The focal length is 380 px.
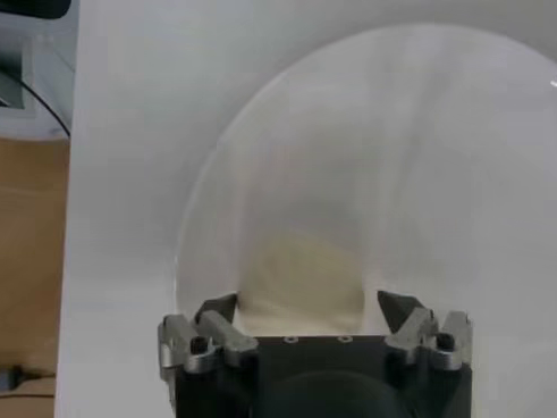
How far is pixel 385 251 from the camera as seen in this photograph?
0.24m

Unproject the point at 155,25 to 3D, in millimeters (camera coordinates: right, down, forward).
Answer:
(-75, -112, 232)

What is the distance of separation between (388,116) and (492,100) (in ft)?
0.22

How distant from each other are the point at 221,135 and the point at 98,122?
0.249ft

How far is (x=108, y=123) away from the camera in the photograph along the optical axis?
0.770 feet

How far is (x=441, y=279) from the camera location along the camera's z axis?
0.815ft

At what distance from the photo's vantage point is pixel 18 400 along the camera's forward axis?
3.339ft

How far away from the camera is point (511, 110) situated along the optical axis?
23.2 cm

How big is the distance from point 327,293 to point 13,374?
1112 mm

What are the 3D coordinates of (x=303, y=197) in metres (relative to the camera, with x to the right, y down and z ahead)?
(0.016, -0.007, 0.237)

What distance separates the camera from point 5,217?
3.239 ft

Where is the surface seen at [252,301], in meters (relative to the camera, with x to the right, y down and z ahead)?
(-0.018, 0.063, 0.255)

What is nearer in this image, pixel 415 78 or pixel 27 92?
pixel 415 78

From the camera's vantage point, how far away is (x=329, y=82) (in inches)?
8.60

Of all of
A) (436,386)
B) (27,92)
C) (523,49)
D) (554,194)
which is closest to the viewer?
(436,386)

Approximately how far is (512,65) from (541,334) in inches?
7.20

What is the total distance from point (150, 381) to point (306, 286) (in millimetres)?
121

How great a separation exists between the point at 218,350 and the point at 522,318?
22.0 centimetres

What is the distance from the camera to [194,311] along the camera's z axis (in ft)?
0.76

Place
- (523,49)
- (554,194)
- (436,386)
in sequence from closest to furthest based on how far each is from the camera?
(436,386), (523,49), (554,194)

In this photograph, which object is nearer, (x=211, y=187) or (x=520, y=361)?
(x=211, y=187)

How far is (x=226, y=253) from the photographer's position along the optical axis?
23.3 cm

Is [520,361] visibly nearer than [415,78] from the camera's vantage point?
No
